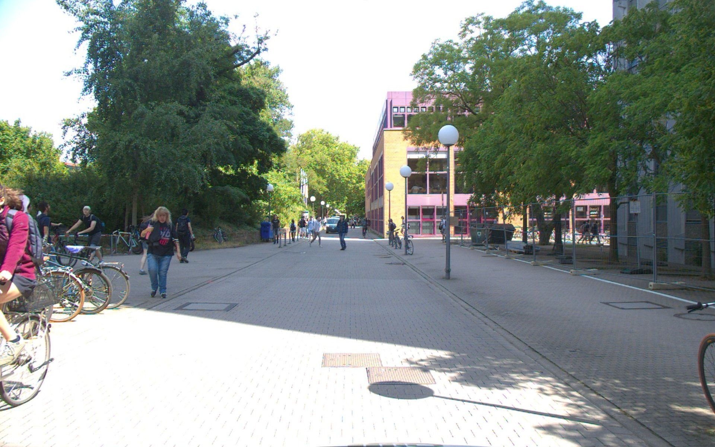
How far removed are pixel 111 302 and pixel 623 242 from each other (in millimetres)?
28072

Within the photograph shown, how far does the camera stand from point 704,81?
33.2 feet

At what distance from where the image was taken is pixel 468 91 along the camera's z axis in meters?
36.3

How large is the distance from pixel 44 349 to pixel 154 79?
21.6 m

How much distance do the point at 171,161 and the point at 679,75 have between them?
63.3 ft

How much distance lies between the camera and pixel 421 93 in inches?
1483

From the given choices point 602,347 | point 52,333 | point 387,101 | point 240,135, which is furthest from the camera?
point 387,101

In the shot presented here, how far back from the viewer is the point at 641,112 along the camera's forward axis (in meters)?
14.5

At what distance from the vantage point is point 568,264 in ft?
62.1

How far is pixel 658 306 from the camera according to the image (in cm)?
1041

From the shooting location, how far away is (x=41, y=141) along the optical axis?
35.6 m

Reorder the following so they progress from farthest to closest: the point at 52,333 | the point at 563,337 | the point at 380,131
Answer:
the point at 380,131 > the point at 563,337 > the point at 52,333

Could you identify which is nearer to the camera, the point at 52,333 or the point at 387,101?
the point at 52,333

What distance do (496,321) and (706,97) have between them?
4958 mm

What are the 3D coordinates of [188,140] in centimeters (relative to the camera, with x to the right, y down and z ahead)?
(-771, -332, 2648)

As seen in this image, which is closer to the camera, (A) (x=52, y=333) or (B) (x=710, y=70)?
(A) (x=52, y=333)

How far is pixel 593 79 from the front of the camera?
757 inches

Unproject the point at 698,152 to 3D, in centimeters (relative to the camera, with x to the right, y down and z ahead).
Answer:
(566, -108, 1015)

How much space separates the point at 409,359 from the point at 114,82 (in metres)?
20.9

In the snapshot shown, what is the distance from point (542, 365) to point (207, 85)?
31.0 metres

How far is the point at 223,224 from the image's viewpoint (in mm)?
37953

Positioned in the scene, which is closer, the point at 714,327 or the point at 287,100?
the point at 714,327

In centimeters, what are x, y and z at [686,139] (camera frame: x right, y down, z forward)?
(568, -134, 1055)
